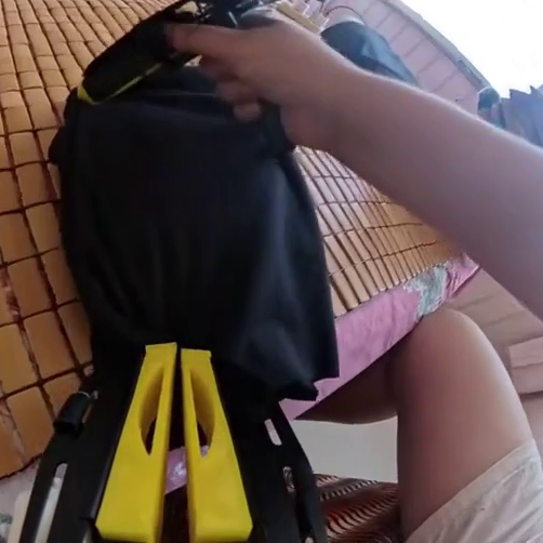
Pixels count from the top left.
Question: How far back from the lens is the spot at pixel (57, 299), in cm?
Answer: 17.6cm from the camera.

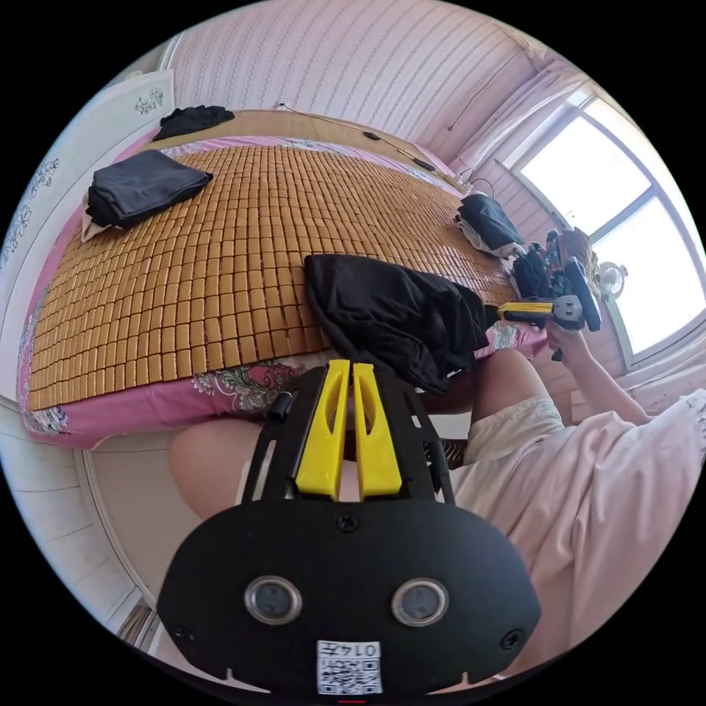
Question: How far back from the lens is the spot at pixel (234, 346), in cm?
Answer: 29.9cm from the camera.

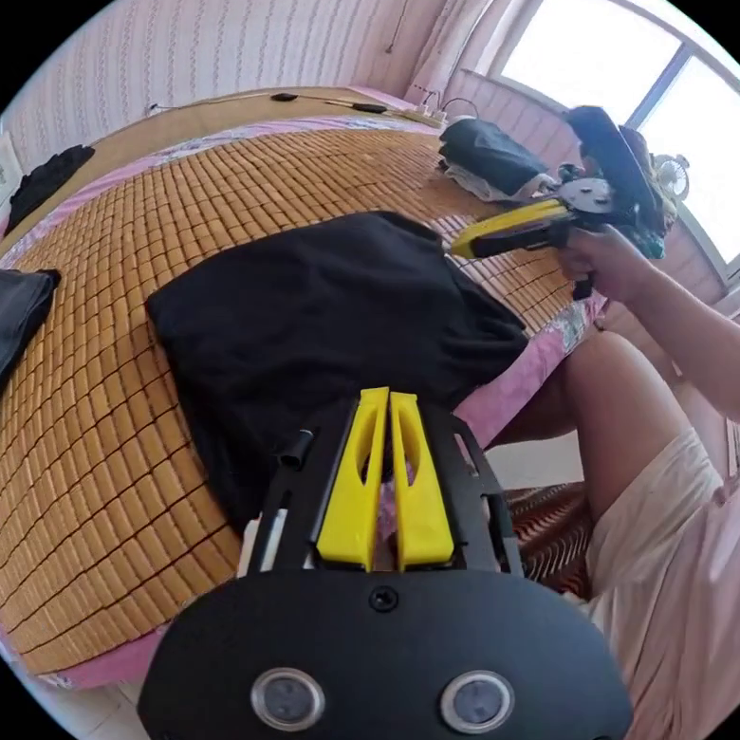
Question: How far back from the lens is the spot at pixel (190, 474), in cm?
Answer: 22.6cm from the camera.

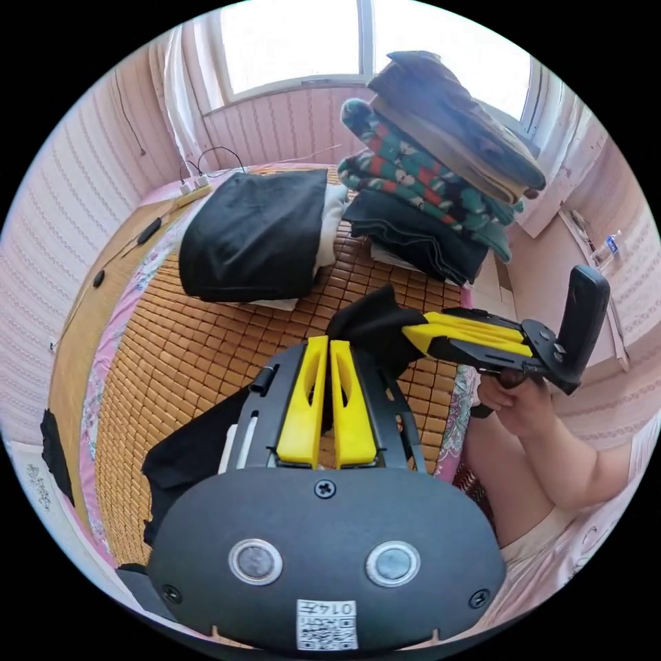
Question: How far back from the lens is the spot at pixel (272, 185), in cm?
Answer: 34.7cm from the camera.

